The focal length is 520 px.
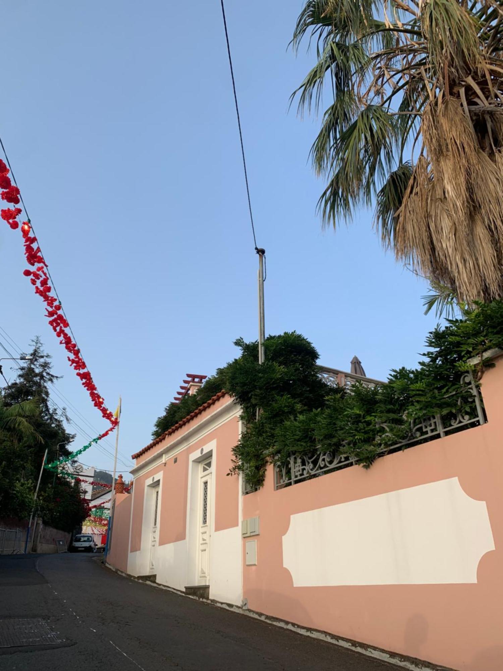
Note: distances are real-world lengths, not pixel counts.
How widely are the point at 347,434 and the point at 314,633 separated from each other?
2406 mm

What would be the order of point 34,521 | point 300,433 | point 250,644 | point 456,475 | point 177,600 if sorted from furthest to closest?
1. point 34,521
2. point 177,600
3. point 300,433
4. point 250,644
5. point 456,475

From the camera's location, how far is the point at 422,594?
4.80m

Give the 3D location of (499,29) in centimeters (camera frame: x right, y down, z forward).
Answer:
(319, -393, 671)

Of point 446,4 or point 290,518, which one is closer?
point 446,4

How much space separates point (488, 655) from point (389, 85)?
7188 mm

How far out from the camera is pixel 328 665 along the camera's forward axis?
491 centimetres

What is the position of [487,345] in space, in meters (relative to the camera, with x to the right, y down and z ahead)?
(2.02, 0.09, 4.47)

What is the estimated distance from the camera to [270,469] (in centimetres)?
795

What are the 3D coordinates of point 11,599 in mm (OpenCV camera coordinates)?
(-3703, 4076, 8055)

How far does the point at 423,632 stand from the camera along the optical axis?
471 cm

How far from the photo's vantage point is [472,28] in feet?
19.7

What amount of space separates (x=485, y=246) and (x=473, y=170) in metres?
0.93

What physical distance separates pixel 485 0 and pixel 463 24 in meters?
1.03

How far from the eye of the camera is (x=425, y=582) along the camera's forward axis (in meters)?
4.80

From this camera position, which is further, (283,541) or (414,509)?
(283,541)

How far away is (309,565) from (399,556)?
1727 mm

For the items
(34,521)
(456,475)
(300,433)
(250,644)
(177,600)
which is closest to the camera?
(456,475)

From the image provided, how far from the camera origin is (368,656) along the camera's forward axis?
5.20m

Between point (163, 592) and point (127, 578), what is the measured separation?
12.8 ft

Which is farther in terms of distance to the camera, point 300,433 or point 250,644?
point 300,433

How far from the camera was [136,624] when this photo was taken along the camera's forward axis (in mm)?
6477

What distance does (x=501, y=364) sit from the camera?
14.7 ft
